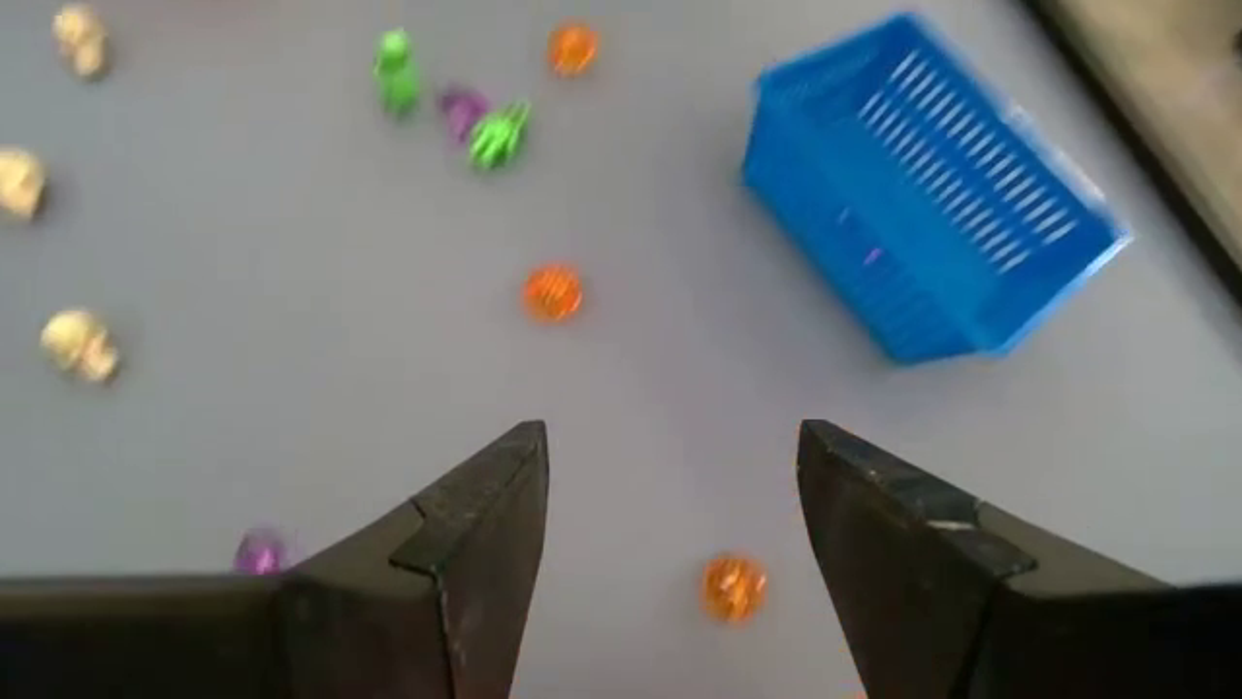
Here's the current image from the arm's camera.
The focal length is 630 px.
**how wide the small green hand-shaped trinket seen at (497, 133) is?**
approx. 24 millimetres

